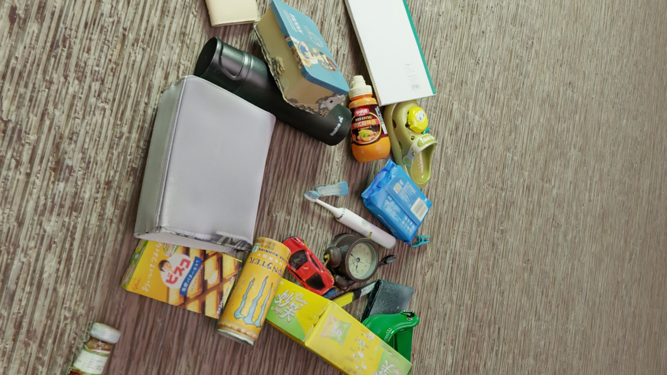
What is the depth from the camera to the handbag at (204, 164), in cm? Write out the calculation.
Edge pixels: (217, 85), (187, 247)
True size across the line of sight ≈ 21.1 cm
Size in the image = √((217 − 187)² + (247 − 85)²) = 165 px
Focal length ≈ 480 px
Depth = focal length × true size / size in the image = 480 × 21.1 / 165 = 61.4 cm
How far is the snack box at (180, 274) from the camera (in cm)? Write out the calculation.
Edge pixels: (131, 258), (231, 290)
True size across the line of sight ≈ 14.2 cm
Size in the image = √((231 − 131)² + (290 − 258)²) = 105 px
Depth = focal length × true size / size in the image = 480 × 14.2 / 105 = 64.9 cm
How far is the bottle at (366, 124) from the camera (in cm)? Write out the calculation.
Edge pixels: (360, 75), (371, 161)
True size across the line of sight ≈ 15.0 cm
Size in the image = √((371 − 360)² + (161 − 75)²) = 87 px
Depth = focal length × true size / size in the image = 480 × 15.0 / 87 = 82.8 cm
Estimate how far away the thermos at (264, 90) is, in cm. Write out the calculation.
Edge pixels: (200, 52), (349, 131)
True size across the line of sight ≈ 25.2 cm
Size in the image = √((349 − 200)² + (131 − 52)²) = 169 px
Depth = focal length × true size / size in the image = 480 × 25.2 / 169 = 71.6 cm
